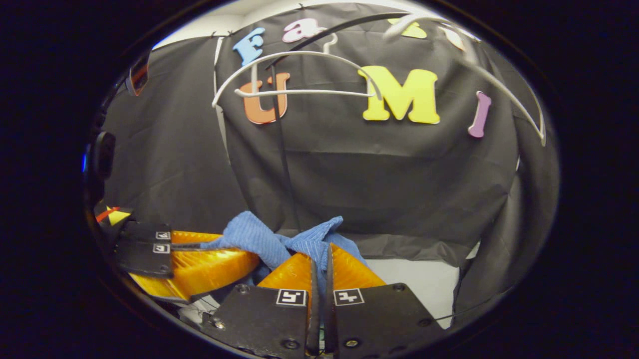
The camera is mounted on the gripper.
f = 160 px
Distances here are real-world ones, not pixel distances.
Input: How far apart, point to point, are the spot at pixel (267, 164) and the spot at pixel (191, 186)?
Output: About 49.6 cm.
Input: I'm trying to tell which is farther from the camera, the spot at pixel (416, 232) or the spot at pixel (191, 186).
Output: The spot at pixel (416, 232).
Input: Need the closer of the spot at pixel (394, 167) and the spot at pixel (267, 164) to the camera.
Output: The spot at pixel (394, 167).
